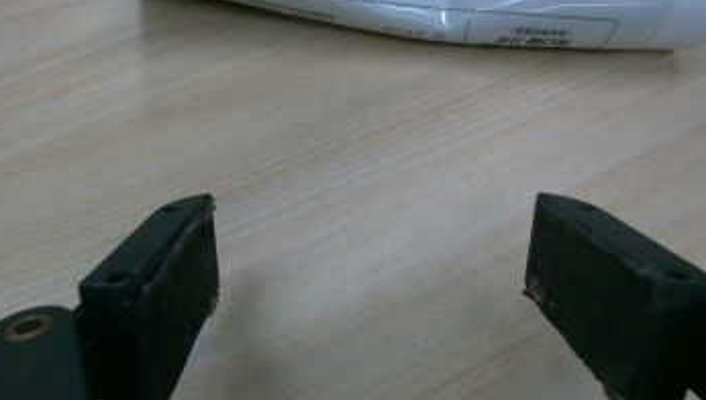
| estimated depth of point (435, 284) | 0.118m |
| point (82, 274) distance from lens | 0.115m |
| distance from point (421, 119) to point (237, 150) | 0.058m |
